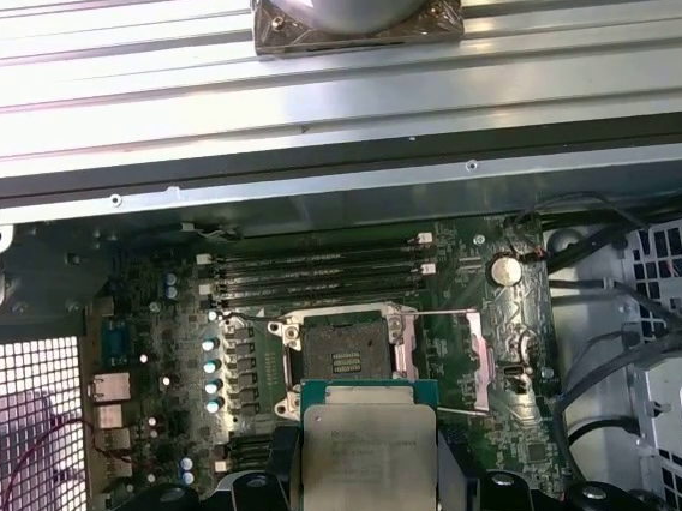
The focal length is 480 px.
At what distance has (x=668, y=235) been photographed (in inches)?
11.55

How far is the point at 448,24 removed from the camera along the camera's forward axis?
1.155 ft

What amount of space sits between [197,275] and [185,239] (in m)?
0.027

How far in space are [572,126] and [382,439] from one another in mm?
136

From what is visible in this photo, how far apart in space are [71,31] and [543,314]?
1.324 ft

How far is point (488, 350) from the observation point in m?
0.322

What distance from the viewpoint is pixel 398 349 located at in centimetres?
31.7

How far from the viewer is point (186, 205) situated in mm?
184

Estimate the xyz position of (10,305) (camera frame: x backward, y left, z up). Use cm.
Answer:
(-21.3, 15.0, -2.3)

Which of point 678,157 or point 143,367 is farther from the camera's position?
point 143,367

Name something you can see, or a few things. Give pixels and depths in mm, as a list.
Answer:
- cpu [366,456]: 156 mm

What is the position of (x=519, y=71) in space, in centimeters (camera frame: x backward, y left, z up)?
(-35.6, -13.3, 13.7)

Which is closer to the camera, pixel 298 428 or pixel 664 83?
pixel 298 428

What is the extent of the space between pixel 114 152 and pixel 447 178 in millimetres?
274

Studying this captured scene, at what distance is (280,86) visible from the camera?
1.182ft

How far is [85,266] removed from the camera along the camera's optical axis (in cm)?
26.1

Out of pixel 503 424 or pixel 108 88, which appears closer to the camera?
pixel 503 424

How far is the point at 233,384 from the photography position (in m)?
0.321
